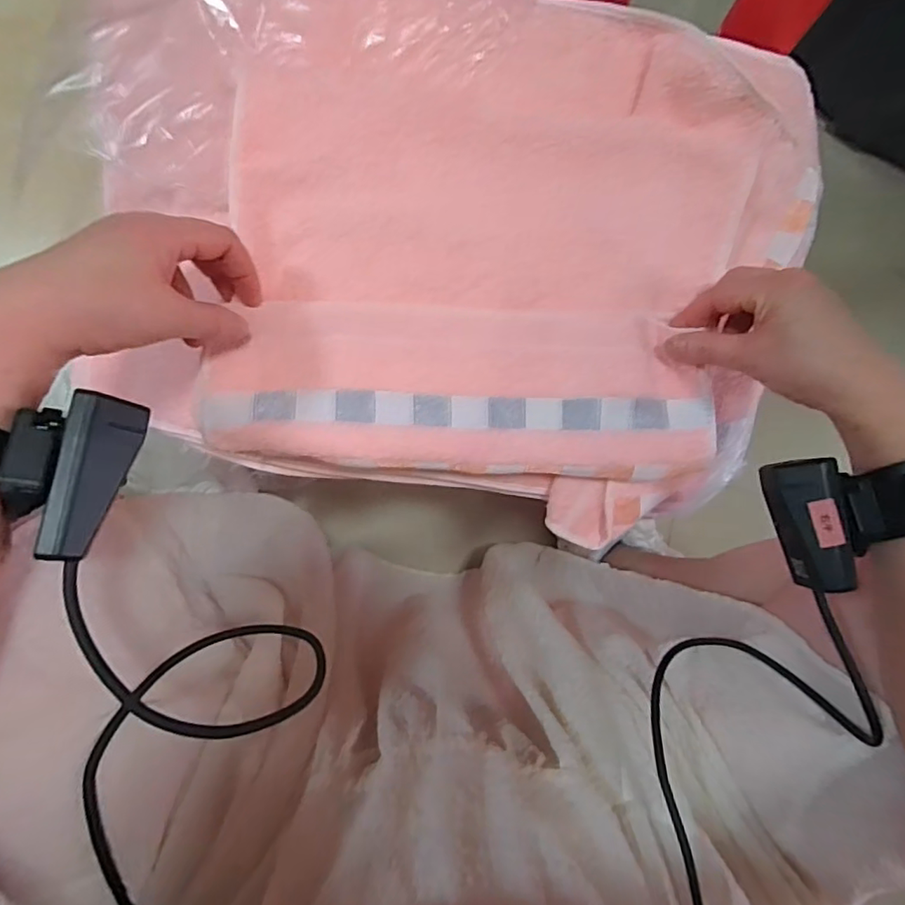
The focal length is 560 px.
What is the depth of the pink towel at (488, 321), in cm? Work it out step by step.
Edges: (232, 174), (740, 230)
Real size ~ 33.0 cm
Size in the image = sqrt((740 - 232)**2 + (230 - 174)**2) = 511 px
Depth = focal length * real size / size in the image = 560 * 33.0 / 511 = 36.2 cm
